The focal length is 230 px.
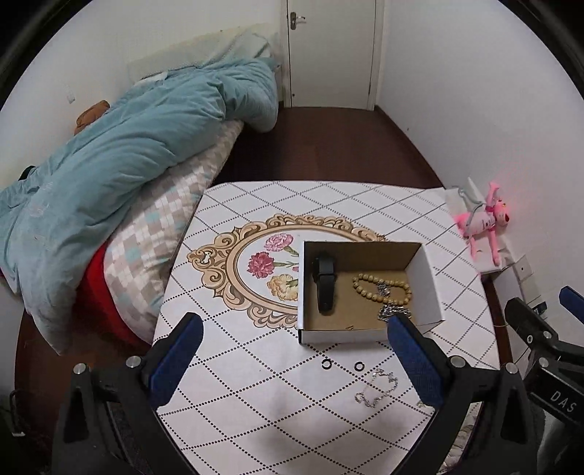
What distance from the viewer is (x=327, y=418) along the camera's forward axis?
0.716 ft

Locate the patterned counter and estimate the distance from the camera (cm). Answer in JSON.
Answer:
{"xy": [256, 402], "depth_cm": 23.3}

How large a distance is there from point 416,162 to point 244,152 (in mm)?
1210

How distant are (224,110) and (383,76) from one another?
1824 mm

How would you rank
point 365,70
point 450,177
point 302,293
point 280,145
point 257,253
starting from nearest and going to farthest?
1. point 302,293
2. point 257,253
3. point 450,177
4. point 280,145
5. point 365,70

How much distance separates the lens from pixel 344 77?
1.659 m

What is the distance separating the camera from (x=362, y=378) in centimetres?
24.8

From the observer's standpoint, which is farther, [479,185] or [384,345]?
[479,185]

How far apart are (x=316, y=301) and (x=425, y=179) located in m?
1.338

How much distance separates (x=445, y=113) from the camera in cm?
86.6

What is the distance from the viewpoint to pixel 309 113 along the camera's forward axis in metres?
1.841

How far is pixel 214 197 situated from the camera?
458 millimetres

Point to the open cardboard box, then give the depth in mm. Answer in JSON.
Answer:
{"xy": [369, 334], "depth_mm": 241}

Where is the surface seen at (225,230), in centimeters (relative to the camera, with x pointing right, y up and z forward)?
(-12.9, 3.3, 40.3)

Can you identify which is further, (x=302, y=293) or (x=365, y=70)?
(x=365, y=70)

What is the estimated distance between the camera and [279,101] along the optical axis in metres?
1.914

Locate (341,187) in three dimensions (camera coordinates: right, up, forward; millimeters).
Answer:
(101, 130, 466)

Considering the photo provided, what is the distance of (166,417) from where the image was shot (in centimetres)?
20.6

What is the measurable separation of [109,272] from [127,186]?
0.168 metres
